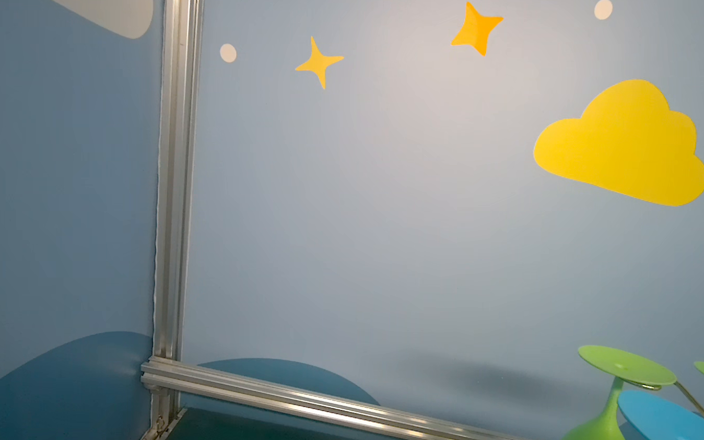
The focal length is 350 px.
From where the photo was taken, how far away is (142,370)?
0.507m

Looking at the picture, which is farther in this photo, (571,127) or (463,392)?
(463,392)

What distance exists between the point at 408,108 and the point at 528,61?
161 millimetres

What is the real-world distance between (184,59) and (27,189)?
0.243 m

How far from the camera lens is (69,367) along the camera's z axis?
1.254 ft

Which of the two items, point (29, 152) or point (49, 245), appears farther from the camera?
point (49, 245)

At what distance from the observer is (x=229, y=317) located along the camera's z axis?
0.555m

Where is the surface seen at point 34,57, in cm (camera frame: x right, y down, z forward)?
(-26.2, -12.1, 33.4)

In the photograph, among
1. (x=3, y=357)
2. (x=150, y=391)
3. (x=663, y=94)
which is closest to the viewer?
(x=3, y=357)

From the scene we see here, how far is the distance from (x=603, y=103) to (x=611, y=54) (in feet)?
0.172

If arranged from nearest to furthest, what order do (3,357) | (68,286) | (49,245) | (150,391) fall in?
1. (3,357)
2. (49,245)
3. (68,286)
4. (150,391)

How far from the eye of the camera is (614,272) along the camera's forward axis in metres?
0.515

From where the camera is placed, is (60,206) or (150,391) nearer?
(60,206)

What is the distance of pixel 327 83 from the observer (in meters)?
0.504

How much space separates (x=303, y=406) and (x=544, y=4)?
0.605 meters

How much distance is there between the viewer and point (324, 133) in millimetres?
512

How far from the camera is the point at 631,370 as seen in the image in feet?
0.912

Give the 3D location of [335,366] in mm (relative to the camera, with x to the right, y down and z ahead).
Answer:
(-27, 231, 558)

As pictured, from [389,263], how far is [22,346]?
0.422 meters

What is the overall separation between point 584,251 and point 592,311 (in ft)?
0.312

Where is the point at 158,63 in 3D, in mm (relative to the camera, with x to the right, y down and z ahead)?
(-239, -173, 492)

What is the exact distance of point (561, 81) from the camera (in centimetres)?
48.7

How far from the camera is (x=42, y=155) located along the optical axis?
13.58 inches
